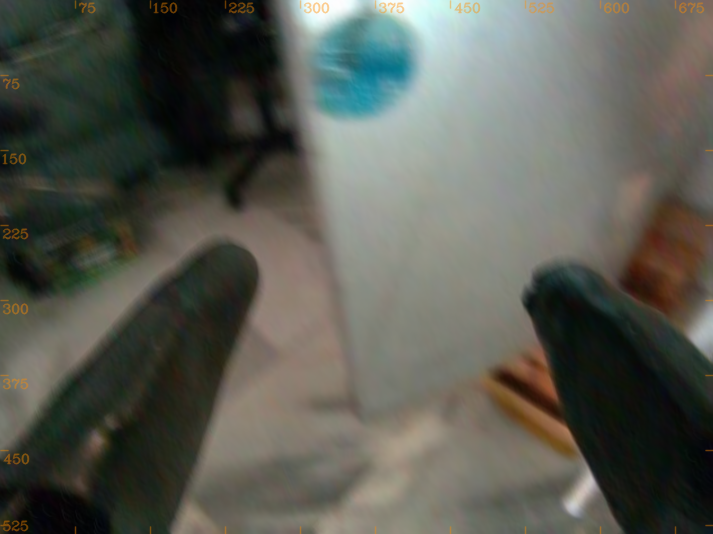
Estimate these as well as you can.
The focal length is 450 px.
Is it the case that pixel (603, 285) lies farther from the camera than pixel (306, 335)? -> no
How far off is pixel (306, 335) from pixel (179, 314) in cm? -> ~96 cm
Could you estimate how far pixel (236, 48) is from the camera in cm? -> ~105 cm
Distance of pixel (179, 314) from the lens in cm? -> ~7 cm
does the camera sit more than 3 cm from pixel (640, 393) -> yes
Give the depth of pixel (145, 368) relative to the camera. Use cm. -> ~6 cm
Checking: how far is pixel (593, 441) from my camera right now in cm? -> ~8 cm
